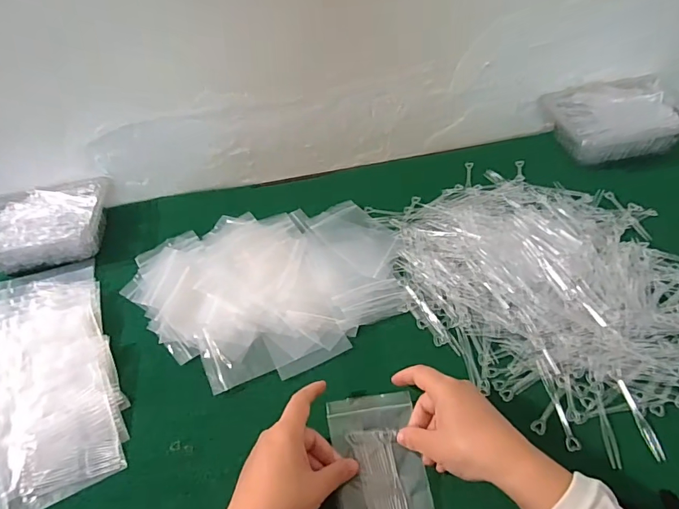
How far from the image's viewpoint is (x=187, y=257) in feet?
1.794

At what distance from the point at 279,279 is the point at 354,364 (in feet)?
0.457

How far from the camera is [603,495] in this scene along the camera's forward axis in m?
0.293

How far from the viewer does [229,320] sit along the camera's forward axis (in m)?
0.502

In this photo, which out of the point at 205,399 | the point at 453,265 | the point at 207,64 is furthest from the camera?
the point at 207,64

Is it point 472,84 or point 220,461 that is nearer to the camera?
point 220,461

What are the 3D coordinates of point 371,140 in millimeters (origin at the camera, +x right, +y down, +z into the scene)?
(47, -165, 672)

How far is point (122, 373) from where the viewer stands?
0.483 meters

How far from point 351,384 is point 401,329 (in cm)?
8.6

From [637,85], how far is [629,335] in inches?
16.12

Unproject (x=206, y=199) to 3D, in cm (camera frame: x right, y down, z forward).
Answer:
(-19.2, -7.9, 66.6)

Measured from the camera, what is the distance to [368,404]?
16.33 inches

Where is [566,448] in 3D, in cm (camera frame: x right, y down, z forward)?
(20.2, 17.2, 38.3)

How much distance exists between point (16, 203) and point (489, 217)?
0.618 m

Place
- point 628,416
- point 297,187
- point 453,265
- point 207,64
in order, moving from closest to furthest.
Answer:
point 628,416, point 453,265, point 207,64, point 297,187

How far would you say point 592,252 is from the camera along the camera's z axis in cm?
49.2

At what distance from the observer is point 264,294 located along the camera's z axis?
1.698 ft

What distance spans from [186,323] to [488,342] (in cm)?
32.7

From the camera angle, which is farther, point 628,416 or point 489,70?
point 489,70

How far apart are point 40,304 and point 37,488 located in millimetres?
222

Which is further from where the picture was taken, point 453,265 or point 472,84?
point 472,84

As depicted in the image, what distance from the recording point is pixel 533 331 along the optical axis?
17.63 inches

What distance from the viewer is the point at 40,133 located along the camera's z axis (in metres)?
0.736
